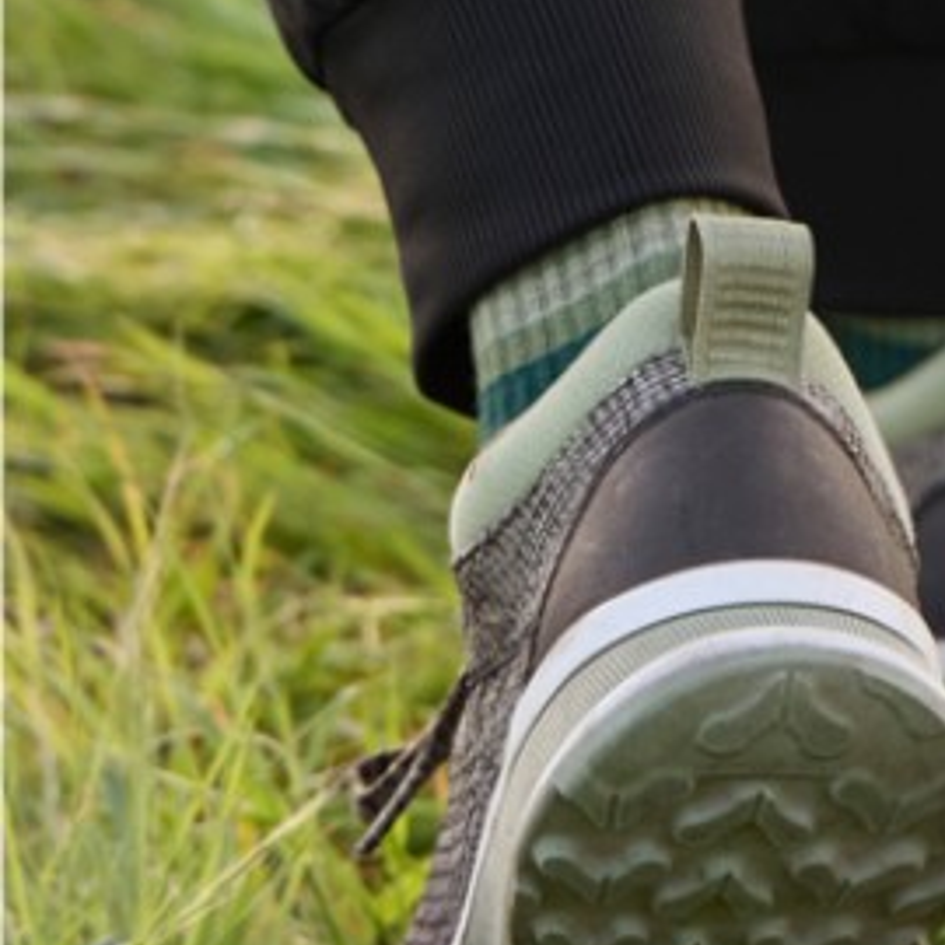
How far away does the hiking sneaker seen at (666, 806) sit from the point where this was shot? 3.9ft.
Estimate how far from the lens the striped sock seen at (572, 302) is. 4.1ft.
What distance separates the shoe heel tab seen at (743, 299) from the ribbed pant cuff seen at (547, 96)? 0.2ft.
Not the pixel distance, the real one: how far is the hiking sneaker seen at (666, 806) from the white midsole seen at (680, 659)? 0.1ft.
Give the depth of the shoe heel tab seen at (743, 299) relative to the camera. 4.1ft.
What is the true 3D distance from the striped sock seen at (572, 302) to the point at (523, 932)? 0.5ft.
